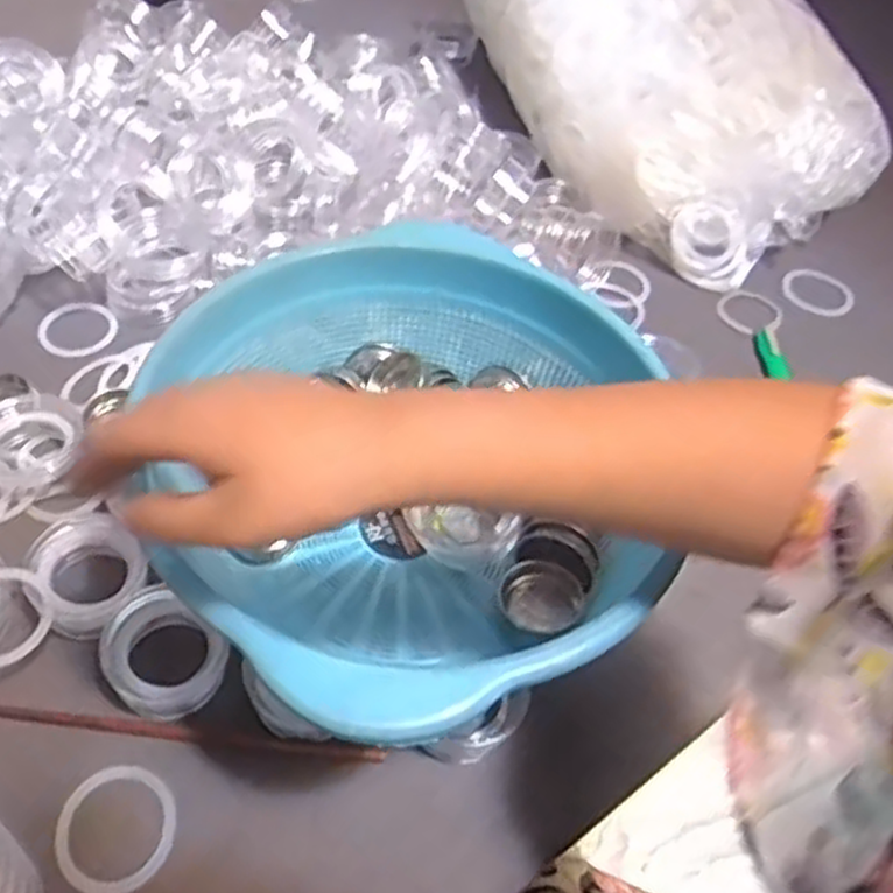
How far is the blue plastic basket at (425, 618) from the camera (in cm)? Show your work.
Opposite edges: (148, 555), (682, 555)
Physical size: about 29.3 cm
Size in the image = 682 - 148 = 534 px
Focal length: about 880 px
Distance from the camera = focal length * physical size / size in the image = 880 * 29.3 / 534 = 48.3 cm
